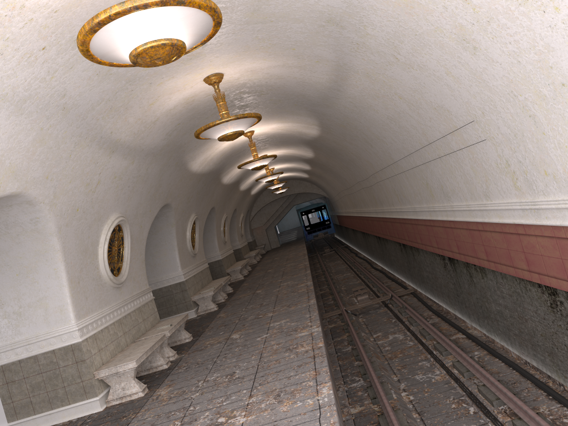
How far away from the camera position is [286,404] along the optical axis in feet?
15.9

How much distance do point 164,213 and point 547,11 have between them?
393 inches

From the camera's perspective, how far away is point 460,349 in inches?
281

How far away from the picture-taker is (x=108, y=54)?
337 cm

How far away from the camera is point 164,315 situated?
41.6 feet

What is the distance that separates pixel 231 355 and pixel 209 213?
1080 cm

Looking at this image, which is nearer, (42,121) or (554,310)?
(42,121)

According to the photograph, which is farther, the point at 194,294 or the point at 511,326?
the point at 194,294

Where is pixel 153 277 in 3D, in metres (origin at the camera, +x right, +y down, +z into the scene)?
(-3.37, 1.65, 12.69)

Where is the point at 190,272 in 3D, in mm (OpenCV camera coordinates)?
(-2560, 1633, 13474)

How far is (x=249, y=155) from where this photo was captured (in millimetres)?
15512

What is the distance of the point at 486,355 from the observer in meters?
7.23

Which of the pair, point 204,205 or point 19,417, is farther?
point 204,205

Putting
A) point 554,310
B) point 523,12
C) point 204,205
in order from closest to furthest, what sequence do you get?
1. point 523,12
2. point 554,310
3. point 204,205

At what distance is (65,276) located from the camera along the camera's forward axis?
6.62 metres

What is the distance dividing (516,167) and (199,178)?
934cm

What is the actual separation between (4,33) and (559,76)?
4.14 m

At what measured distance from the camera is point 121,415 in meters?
6.14

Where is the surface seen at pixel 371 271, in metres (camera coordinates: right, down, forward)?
(3.20, 2.13, 17.92)

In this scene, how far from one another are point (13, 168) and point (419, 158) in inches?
227

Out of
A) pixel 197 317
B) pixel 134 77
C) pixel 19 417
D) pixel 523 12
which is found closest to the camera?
pixel 523 12

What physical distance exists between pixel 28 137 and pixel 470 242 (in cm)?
585

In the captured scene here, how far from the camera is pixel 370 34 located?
516 cm
